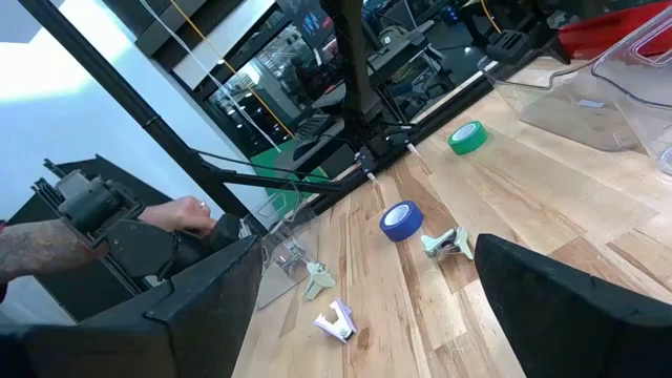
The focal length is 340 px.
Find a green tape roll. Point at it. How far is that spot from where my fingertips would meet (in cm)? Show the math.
Where the fingertips would meet: pixel (376, 247), depth ~ 10.9 cm
Green tape roll: pixel (467, 138), depth ~ 54.9 cm
Ahead = object depth - fingertip depth = 54.9 - 10.9 = 44.0 cm
Right of the fingertips ~ 18.9 cm
Down from the fingertips ~ -10.0 cm
Straight-line distance = sqrt(ahead**2 + right**2 + down**2) = sqrt(44.0**2 + 18.9**2 + (-10.0)**2) = 48.9 cm
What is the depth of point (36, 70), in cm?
281.4
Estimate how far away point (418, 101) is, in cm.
350.2
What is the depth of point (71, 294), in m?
2.539
